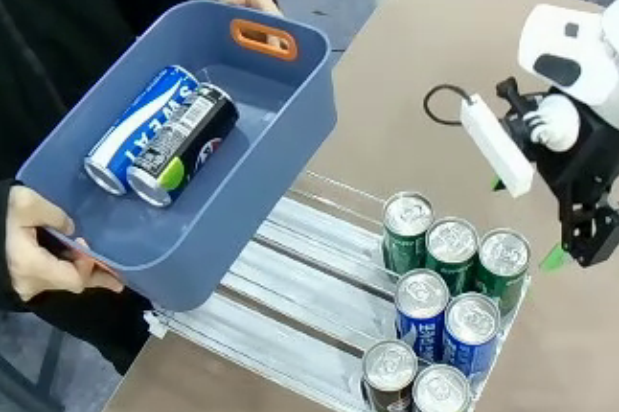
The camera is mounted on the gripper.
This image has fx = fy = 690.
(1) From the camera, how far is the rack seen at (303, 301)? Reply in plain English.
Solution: I'd say 0.796 meters.
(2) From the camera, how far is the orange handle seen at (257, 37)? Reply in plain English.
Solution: I'd say 0.649 meters.
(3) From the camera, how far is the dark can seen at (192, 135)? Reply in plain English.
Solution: I'd say 0.599 meters.
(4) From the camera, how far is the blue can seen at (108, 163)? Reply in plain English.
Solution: I'd say 0.584 meters.
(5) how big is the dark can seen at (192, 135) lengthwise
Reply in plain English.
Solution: I'd put the dark can seen at (192, 135) at 0.124 meters.
